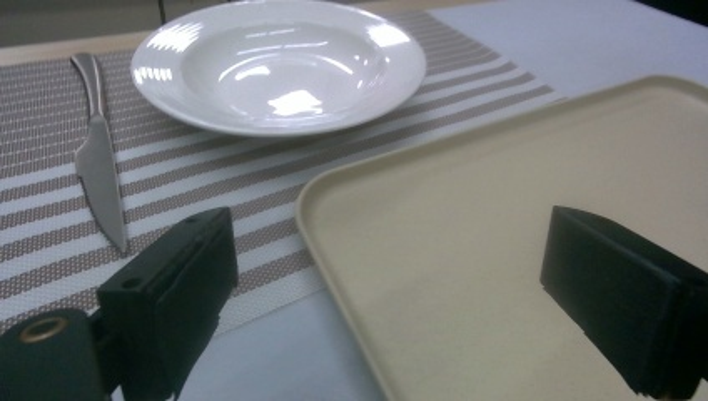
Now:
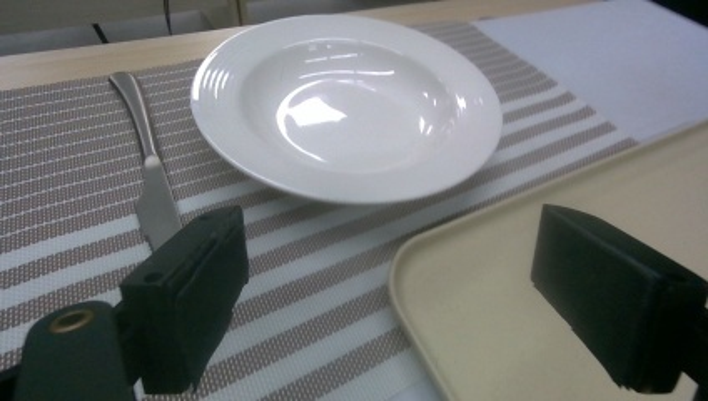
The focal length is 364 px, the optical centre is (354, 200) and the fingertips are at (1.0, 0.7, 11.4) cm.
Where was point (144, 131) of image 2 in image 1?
[94, 97]
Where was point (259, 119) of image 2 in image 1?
[199, 83]
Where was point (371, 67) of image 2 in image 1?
[307, 40]
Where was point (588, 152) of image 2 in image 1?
[522, 109]
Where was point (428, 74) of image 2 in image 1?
[358, 39]
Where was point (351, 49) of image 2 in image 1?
[288, 25]
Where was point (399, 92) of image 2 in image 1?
[333, 58]
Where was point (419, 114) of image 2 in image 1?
[352, 74]
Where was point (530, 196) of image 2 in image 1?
[454, 140]
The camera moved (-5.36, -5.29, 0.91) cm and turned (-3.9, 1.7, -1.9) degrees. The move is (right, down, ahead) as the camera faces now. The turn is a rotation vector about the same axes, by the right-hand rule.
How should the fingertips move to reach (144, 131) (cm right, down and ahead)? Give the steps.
Match in image 1: (94, 97)
Lens distortion: small
With the camera's turn undone = (94, 97) rotated by (3.9, -1.7, 1.9) degrees = (75, 58)
Disparity in y = 58 - 131 = -73 px
Pixels from centre = 58 - 200 = -142 px
Depth = (focal length * move down - pixels from centre * move ahead) / disparity = (364 * (-5.29) - (-142) * 0.91) / (-73) = (-1925.56 - (-129.22)) / (-73) = -1796.34 / (-73) = 24.6 cm
Right of the camera ~ -14.3 cm
Down from the camera ~ -4.8 cm
Offset = (right, down, depth) - fingertips = (-14.3, -4.8, 24.6) - (1.0, 0.7, 11.4) = (-15.3, -5.5, 13.2) cm
Is that point where the fingertips would close? no
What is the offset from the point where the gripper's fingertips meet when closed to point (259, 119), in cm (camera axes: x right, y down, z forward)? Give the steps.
Match in image 1: (199, 83)
Lens distortion: small
With the camera's turn undone = (199, 83) rotated by (3.9, -1.7, 1.9) degrees = (186, 48)
Disparity in x = 186 - 259 = -73 px
Pixels from centre = 186 - 354 = -168 px
Depth = (focal length * move right - pixels from centre * move ahead) / disparity = (364 * (-5.36) - (-168) * 0.91) / (-73) = (-1951.04 - (-152.88)) / (-73) = -1798.16 / (-73) = 24.6 cm
Right of the camera = (x - centre x) * depth / focal length = (259 - 354) * 24.6 / 364 = -6.4 cm
Down from the camera = (y - centre y) * depth / focal length = (119 - 200) * 24.6 / 364 = -5.5 cm
Offset = (right, down, depth) - fingertips = (-6.4, -5.5, 24.6) - (1.0, 0.7, 11.4) = (-7.4, -6.2, 13.2) cm
Is that point where the fingertips would close? no
